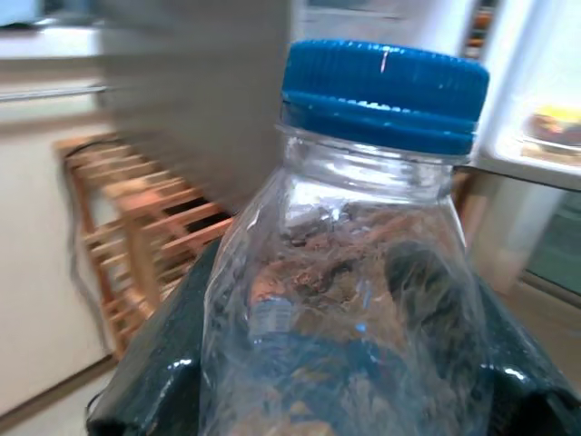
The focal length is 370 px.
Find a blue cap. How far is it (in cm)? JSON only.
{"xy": [364, 93], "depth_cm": 5.9}
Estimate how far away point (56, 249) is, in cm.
69.1
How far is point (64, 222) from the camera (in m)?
0.675
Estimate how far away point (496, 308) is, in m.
0.071
